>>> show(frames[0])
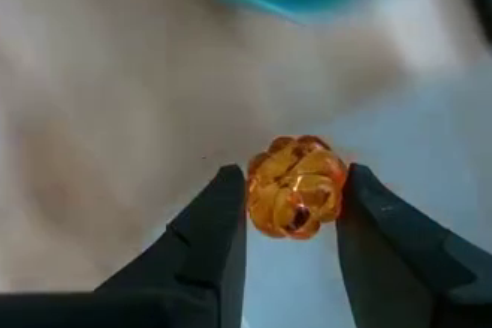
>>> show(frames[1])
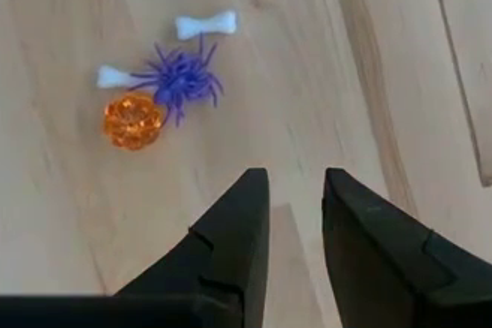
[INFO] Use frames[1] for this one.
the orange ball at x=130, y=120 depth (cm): 19.5
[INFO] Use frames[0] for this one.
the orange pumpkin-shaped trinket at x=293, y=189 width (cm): 2.0
